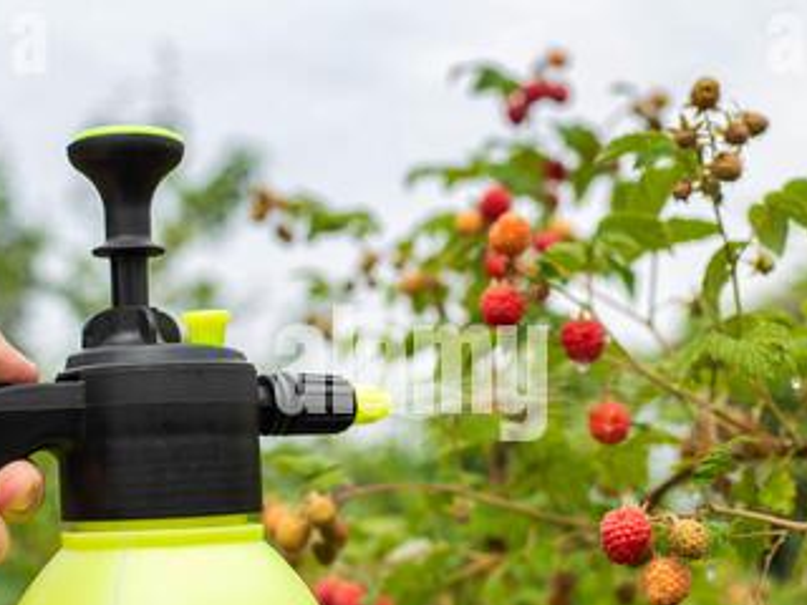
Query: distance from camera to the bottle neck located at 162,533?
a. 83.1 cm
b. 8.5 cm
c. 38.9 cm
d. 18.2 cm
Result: a
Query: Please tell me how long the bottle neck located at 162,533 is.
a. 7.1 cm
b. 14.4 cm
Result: a
